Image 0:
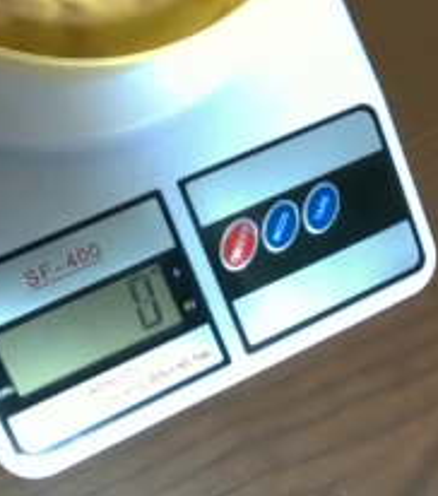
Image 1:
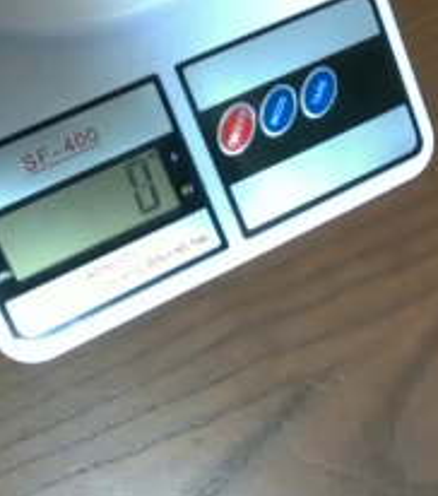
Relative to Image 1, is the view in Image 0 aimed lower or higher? higher
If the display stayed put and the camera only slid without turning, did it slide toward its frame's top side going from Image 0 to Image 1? no
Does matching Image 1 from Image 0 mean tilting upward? no
